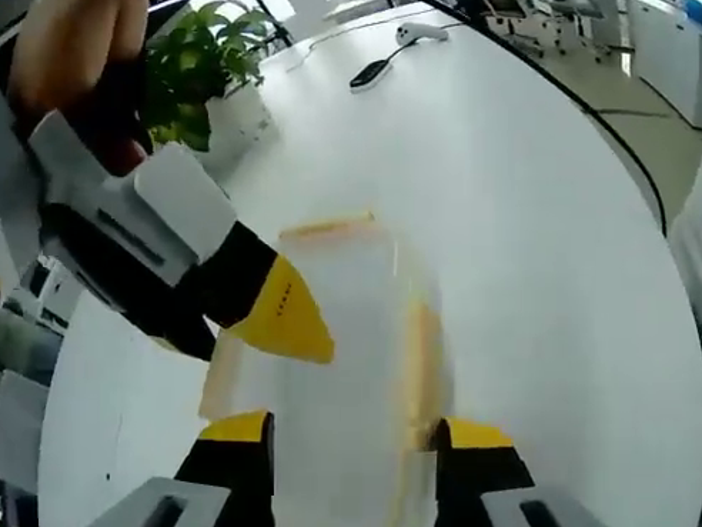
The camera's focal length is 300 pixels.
Is the spot at pixel (370,36) less than 0.56m from the camera? Answer yes or no.
No
How far is the spot at pixel (267,207) from where the picture was taken? (Unit: m)
Depth: 0.358m.
Please compute the straight-line distance between the spot at pixel (471,316) and the spot at pixel (350,283). (Unit: m)
Estimated: 0.099m.
Tell me if the spot at pixel (471,316) is beyond 0.1m from the camera. Answer yes or no.
Yes
Compute the depth of the spot at pixel (562,407) in camera coordinates. (Unit: m)
Roughly 0.125m from the viewpoint.
Estimate the distance that separates the spot at pixel (267,207) and the spot at pixel (370,36). (Unit: m)
Around 0.792m.
How much distance separates the camera from the spot at pixel (350,283)? (Unit: m)
The depth is 0.239m.
Checking: how far is the spot at pixel (330,117) from the spot at pixel (130,324)? (Unit: m)
0.454m
